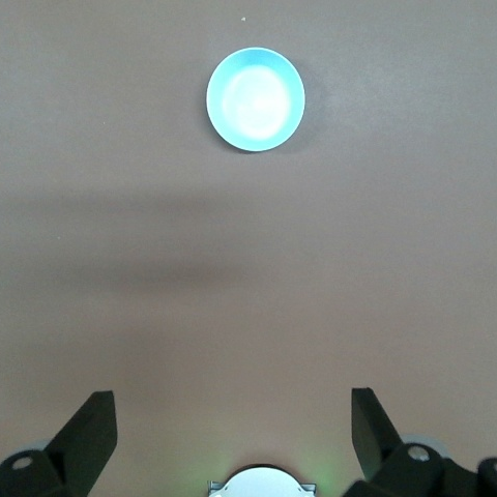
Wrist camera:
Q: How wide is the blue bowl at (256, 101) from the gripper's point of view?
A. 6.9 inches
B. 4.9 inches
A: B
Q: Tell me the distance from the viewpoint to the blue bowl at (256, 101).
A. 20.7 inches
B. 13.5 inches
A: A
